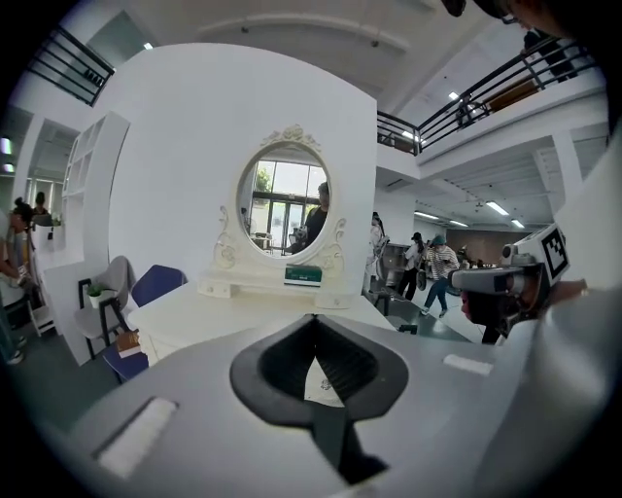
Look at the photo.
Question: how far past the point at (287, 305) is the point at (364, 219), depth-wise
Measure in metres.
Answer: 0.128m.

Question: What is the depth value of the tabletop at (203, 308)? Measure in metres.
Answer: 0.459m.

